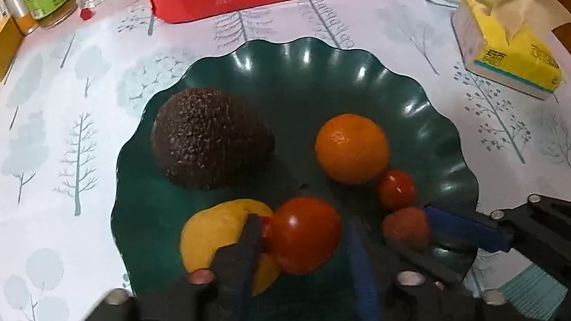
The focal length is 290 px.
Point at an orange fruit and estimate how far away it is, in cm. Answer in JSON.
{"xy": [351, 144], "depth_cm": 16.5}
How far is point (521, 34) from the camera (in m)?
0.228
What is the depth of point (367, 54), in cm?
22.2
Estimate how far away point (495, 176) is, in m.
0.211
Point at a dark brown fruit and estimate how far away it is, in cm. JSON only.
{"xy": [209, 140], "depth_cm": 14.2}
